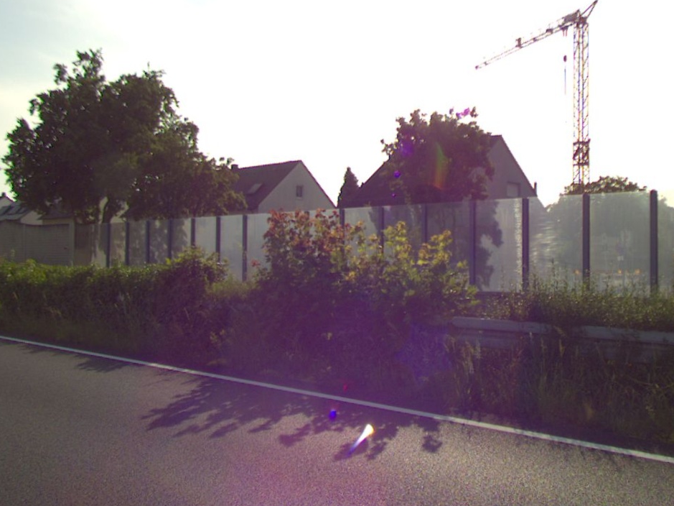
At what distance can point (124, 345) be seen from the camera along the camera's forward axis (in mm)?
11232

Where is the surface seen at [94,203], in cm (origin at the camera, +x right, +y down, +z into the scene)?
(-1559, -310, 4690)

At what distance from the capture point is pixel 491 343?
7533 millimetres

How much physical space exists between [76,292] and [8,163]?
3719 cm

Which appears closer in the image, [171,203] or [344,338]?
[344,338]

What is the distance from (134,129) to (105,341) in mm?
34963

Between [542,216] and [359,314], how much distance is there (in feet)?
154

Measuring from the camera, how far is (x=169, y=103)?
1929 inches

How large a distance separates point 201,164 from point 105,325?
93.5ft

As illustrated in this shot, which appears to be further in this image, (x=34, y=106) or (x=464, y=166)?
(x=34, y=106)

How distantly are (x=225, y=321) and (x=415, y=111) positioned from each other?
20521 mm

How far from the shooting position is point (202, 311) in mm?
11090

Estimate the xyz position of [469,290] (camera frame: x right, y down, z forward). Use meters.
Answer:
(1.63, 0.44, 8.68)

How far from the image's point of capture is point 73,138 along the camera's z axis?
45.3m

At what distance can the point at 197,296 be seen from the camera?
11273 millimetres

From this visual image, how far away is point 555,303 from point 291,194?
58813mm

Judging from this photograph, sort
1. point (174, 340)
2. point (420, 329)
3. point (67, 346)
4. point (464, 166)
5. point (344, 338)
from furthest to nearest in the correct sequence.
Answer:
1. point (464, 166)
2. point (67, 346)
3. point (174, 340)
4. point (344, 338)
5. point (420, 329)

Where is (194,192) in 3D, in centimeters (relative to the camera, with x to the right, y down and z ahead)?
(-760, -315, 3882)

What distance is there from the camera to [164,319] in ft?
38.2

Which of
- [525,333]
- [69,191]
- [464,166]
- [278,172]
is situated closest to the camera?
[525,333]

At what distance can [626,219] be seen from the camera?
72.8 meters

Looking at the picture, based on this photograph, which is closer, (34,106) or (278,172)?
(34,106)

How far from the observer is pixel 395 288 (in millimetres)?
7985
